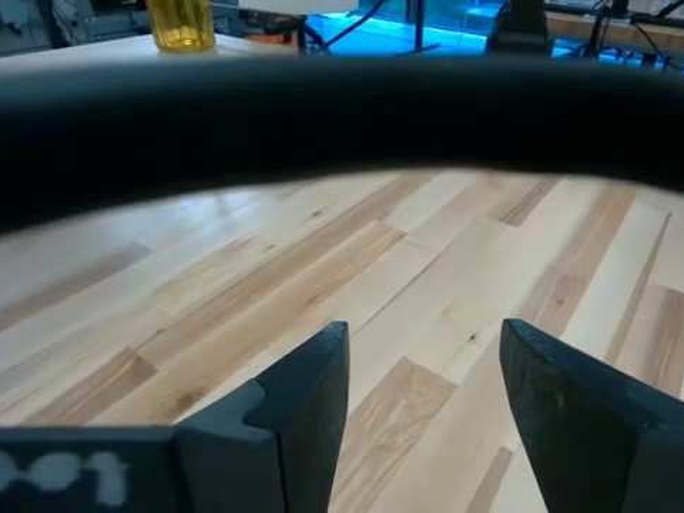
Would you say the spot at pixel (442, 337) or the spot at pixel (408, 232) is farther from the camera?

The spot at pixel (408, 232)

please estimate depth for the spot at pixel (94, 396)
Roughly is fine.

32 centimeters

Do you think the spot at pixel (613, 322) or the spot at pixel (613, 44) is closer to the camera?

The spot at pixel (613, 322)

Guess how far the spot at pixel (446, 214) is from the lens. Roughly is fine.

51 centimeters

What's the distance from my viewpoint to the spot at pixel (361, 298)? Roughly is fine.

40 centimeters

